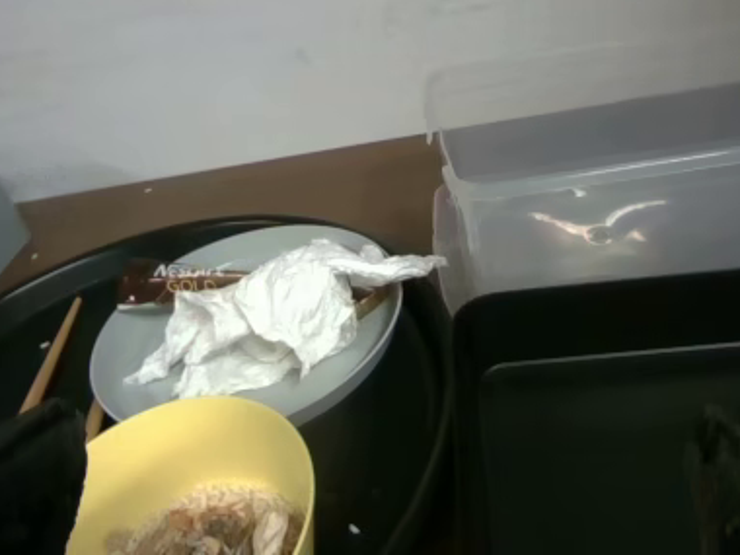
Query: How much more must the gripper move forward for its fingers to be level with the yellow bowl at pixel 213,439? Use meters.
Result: 0.140 m
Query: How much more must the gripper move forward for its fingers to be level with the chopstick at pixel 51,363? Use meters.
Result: 0.244 m
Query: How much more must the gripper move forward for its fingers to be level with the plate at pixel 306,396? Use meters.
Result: 0.188 m
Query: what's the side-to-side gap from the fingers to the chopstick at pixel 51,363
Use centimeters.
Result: 20.9 cm to the left
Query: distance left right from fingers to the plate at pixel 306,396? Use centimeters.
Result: 4.1 cm to the left
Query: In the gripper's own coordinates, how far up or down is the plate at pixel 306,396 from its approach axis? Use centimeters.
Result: 15.9 cm down
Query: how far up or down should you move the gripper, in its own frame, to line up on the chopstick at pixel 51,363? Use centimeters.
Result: 18.4 cm down
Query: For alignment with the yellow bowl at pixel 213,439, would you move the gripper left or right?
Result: left
